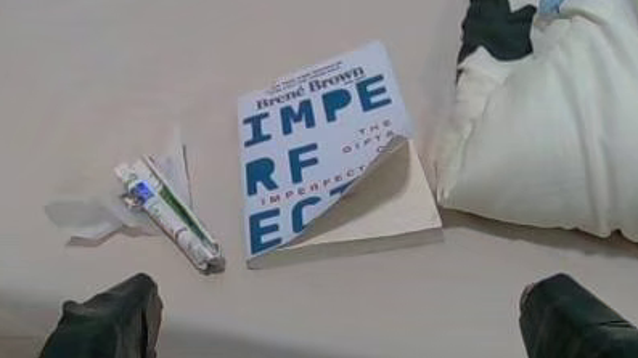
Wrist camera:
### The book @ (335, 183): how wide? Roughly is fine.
About 13 centimetres.

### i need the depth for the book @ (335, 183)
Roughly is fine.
Close to 48 centimetres.

